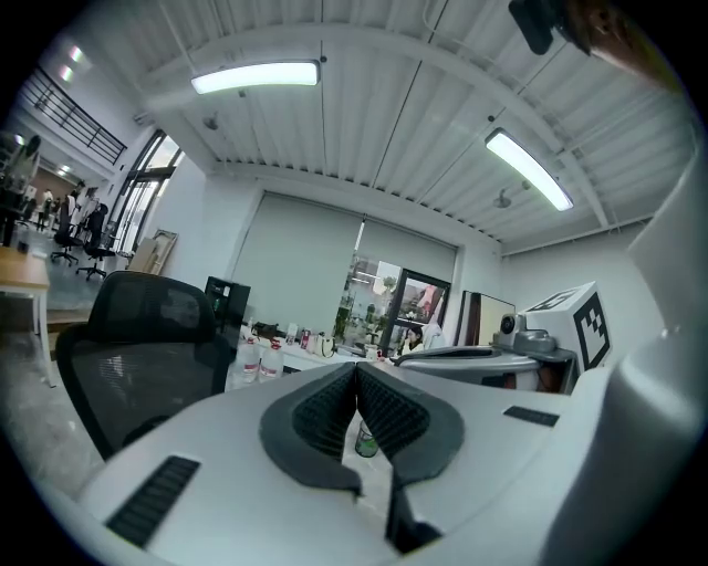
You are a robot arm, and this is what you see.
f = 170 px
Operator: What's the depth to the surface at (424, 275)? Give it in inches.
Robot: 113.1in
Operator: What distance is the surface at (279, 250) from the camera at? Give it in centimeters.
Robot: 259.8cm
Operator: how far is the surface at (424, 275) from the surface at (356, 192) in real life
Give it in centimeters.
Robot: 182.2cm
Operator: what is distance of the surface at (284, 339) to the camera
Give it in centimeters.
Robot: 244.8cm
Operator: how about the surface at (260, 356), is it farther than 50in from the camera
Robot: yes
